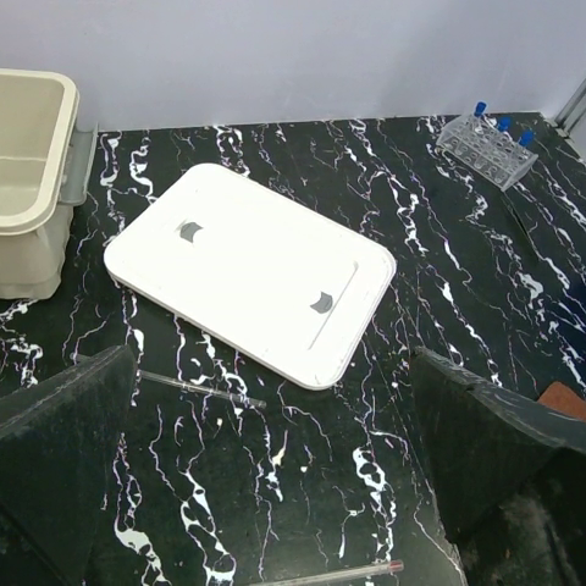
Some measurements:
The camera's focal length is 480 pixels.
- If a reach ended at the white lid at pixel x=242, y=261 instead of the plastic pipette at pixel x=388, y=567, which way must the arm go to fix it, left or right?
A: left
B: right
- B
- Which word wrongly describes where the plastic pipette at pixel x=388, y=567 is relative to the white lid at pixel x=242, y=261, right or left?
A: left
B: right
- A
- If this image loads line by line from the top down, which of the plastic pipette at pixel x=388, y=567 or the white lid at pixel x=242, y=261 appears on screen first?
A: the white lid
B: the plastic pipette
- A
